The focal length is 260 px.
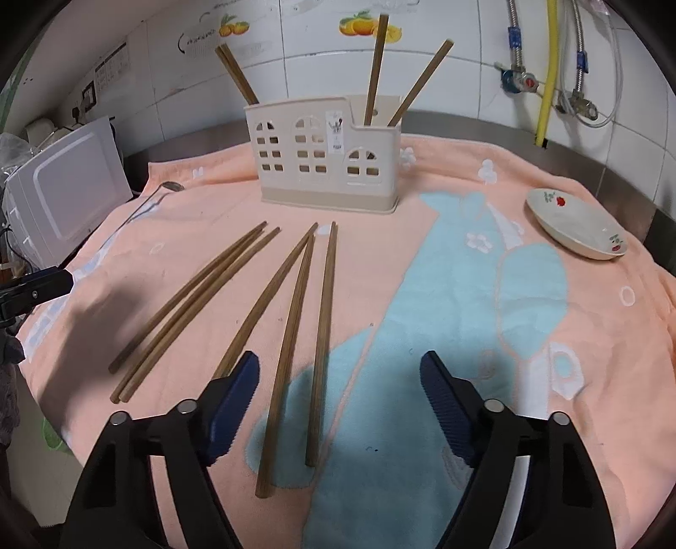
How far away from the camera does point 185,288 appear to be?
0.224m

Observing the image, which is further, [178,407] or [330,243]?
[330,243]

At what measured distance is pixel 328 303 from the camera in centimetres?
20.2

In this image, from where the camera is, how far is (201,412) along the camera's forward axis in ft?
0.221

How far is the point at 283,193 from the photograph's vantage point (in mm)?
331

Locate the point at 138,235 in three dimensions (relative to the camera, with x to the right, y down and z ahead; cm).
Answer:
(-31.1, -8.1, 31.5)

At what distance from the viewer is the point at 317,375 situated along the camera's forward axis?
0.518 ft

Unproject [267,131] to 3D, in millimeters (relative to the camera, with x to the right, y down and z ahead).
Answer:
(-87, -193, 273)

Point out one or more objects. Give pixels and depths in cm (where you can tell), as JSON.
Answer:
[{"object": "towel", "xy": [465, 296], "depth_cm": 19.9}, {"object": "cream slotted holder", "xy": [325, 165], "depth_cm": 28.0}, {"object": "metal slotted spoon", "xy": [173, 186], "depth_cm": 40.0}, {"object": "small white dish", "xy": [579, 224]}, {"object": "yellow hose", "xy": [549, 72]}]

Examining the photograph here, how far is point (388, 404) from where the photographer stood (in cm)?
14.2

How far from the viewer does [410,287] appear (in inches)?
8.32

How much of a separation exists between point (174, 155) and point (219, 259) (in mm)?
407

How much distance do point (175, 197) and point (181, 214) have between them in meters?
0.092

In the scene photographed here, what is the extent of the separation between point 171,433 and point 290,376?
4.18 inches

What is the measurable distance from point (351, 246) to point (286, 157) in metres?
0.147

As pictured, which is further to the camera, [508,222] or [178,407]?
[508,222]

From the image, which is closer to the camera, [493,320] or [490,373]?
[490,373]

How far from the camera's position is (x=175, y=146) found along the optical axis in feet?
1.400
